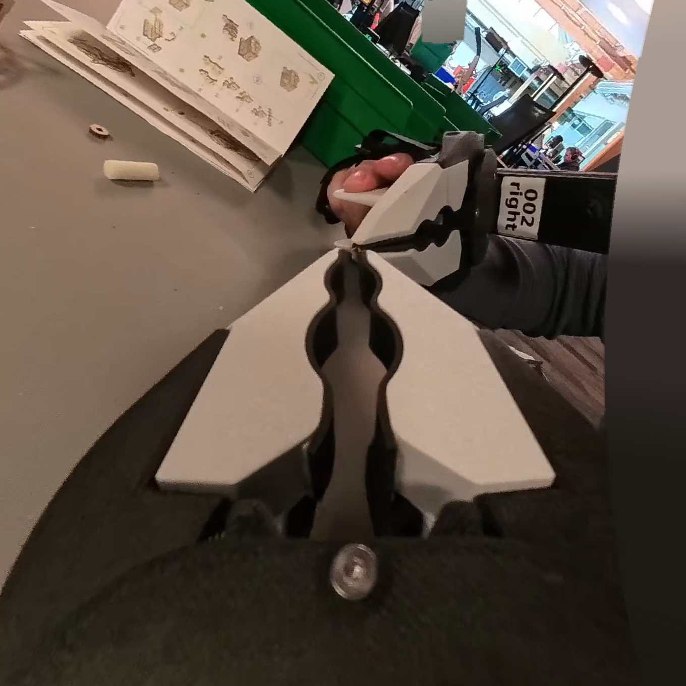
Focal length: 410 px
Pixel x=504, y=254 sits 0.349 metres from the camera.
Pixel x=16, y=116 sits 0.198 metres from the camera.
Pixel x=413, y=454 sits 0.071 metres from the camera.
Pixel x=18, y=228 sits 0.164 metres from the camera.
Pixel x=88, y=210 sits 0.190 metres from the camera.
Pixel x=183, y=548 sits 0.060 metres from the camera.
